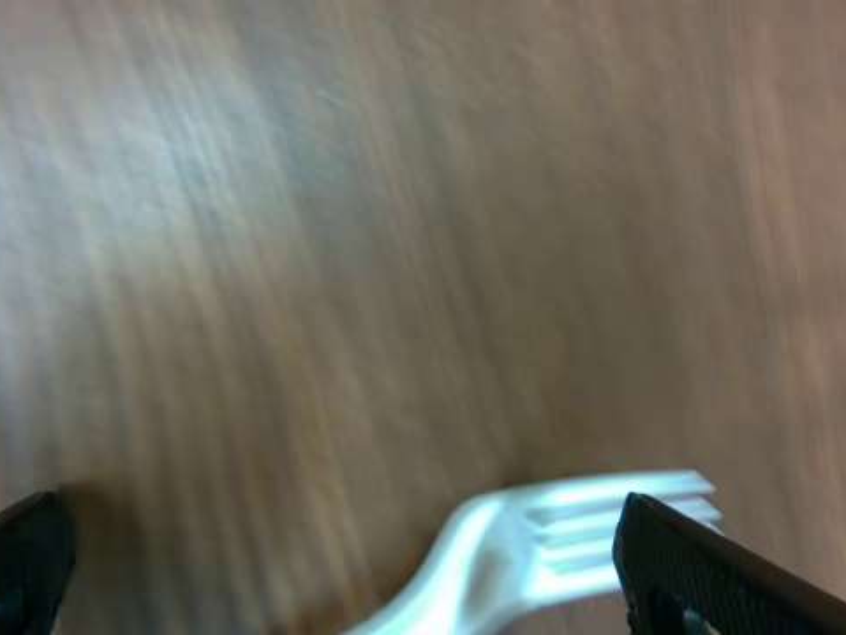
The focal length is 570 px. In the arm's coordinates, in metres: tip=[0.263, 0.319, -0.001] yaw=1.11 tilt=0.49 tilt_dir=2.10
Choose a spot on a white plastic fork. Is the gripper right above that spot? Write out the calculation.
White plastic fork: pixel (517, 561)
Spot straight below the gripper: (315, 488)
Offset right in the picture ≈ 0.041 m
Offset up in the picture ≈ -0.018 m
Picture right, in the arm's axes = (cos(yaw), sin(yaw)) = (cos(1.11), sin(1.11)) = (0.445, 0.896)
Picture up, in the arm's axes = (-sin(yaw), cos(yaw)) = (-0.896, 0.445)
Move = offset right × picture right + offset up × picture up = 0.041 × (0.445, 0.896) + (-0.018) × (-0.896, 0.445) = (0.034, 0.029) m
New position = tip + move = (0.263, 0.319) + (0.034, 0.029) = (0.297, 0.348) m
Length of the move = √(0.034² + 0.029²) = 0.045 m
Lined up (within 0.02 m)? 0.045 ≥ 0.02, so no
